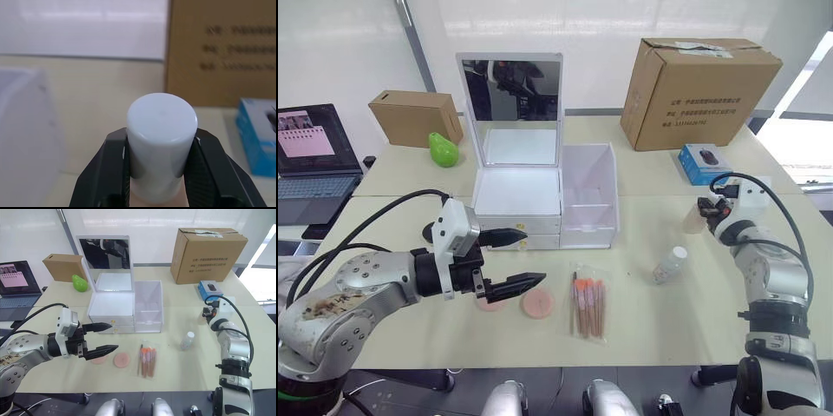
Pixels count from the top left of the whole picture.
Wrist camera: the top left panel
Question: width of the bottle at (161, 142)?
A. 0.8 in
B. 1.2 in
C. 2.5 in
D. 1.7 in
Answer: A.

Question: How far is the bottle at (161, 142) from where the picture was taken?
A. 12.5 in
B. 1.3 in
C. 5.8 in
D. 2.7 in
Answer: D.

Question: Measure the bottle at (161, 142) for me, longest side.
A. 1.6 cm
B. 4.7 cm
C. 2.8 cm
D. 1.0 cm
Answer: B.

